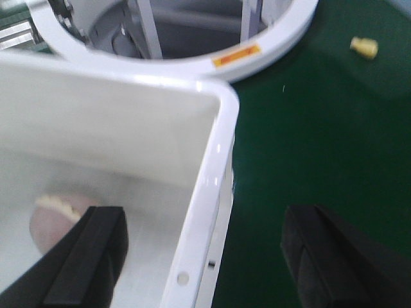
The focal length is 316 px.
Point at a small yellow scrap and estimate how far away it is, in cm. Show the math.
Pixel: (364, 47)
Opposite edges: (351, 42), (377, 52)
Apparent size = √((377 - 351)² + (52 - 42)²) = 28 px
True size ≈ 5.0 cm
Distance = focal length · true size / apparent size = 316 · 5.0 / 28 = 56.4 cm
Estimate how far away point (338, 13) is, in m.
0.661
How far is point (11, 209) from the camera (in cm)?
43.5
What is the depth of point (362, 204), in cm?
43.1
